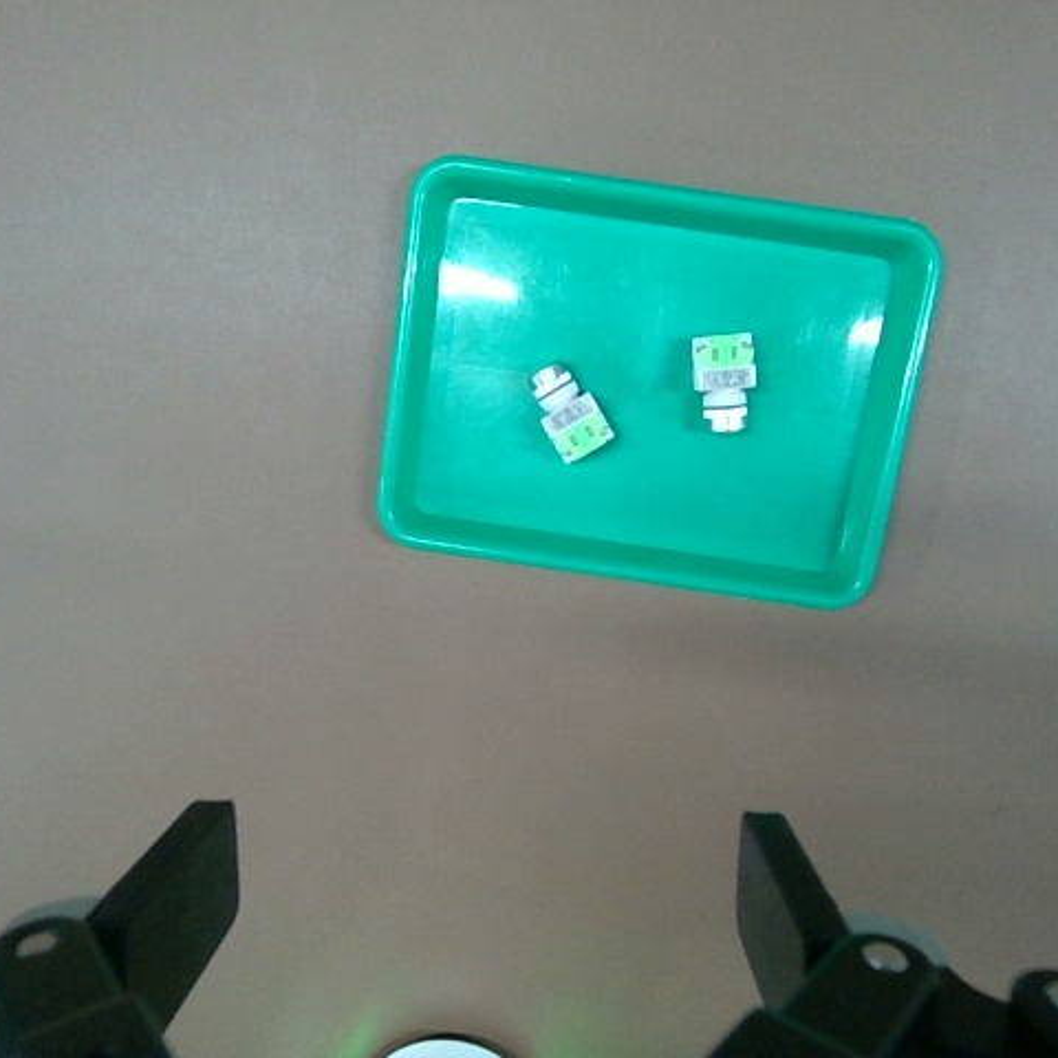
Q1. Not the length, the width: how wide is the green tray at (538, 265) in meters? Digits only.
A1. 0.334

Q2. please estimate depth for the green tray at (538, 265)
Give it in meters. Digits only.
A2. 0.562

